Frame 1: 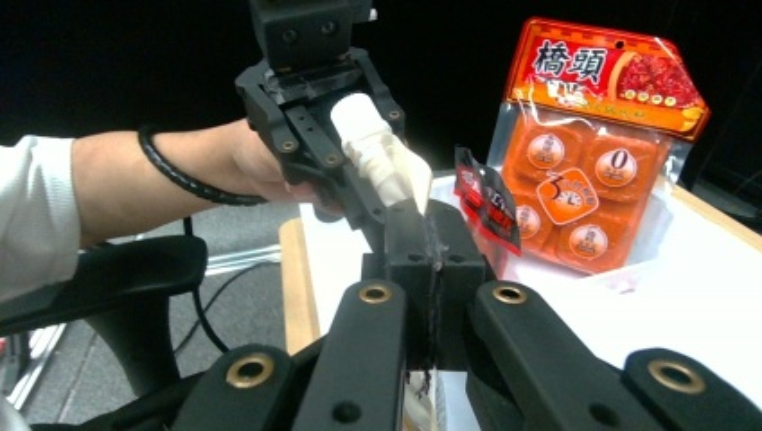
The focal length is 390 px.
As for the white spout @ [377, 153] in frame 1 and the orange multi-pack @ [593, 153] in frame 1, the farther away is the orange multi-pack.
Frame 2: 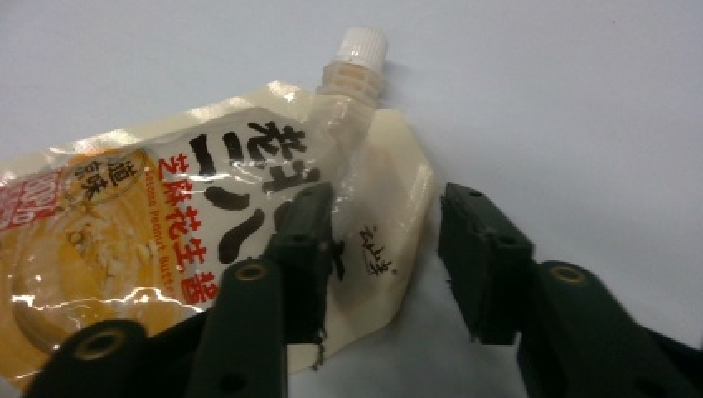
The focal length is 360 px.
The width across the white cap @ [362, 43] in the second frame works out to 1.7 centimeters.
